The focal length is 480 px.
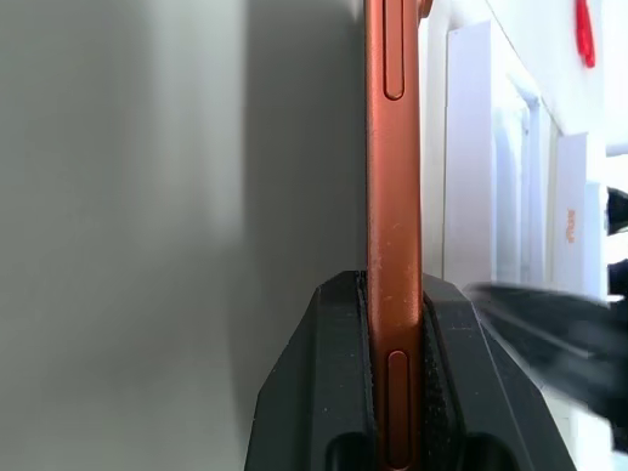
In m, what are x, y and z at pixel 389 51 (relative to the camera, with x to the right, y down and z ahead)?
(0.012, -0.030, 0.079)

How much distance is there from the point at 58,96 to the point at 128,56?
0.02m

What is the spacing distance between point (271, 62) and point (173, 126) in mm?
39

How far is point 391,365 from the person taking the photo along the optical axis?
0.236ft

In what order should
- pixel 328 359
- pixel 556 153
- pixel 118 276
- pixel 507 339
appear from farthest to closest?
1. pixel 556 153
2. pixel 507 339
3. pixel 118 276
4. pixel 328 359

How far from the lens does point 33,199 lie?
0.265 ft

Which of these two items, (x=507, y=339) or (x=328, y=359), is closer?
(x=328, y=359)

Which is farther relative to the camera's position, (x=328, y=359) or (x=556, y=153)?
(x=556, y=153)

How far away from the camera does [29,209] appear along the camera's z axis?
0.08m

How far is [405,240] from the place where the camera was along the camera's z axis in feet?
0.25

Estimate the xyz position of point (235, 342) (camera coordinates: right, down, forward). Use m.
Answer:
(-0.018, 0.024, 0.108)

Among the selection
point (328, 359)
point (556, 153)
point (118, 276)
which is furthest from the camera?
point (556, 153)

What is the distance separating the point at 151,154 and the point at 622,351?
0.14 meters

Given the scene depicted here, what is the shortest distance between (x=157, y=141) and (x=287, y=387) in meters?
0.06

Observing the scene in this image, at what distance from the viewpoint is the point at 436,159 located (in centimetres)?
20.8

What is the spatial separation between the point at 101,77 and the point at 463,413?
8.4cm

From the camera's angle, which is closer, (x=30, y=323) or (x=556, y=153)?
(x=30, y=323)

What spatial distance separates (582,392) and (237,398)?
101 mm

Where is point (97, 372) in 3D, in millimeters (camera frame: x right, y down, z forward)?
(-39, 24, 86)

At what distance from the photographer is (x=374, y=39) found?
0.08 m

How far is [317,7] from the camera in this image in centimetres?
14.4

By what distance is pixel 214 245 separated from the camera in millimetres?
107

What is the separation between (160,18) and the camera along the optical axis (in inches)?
4.01
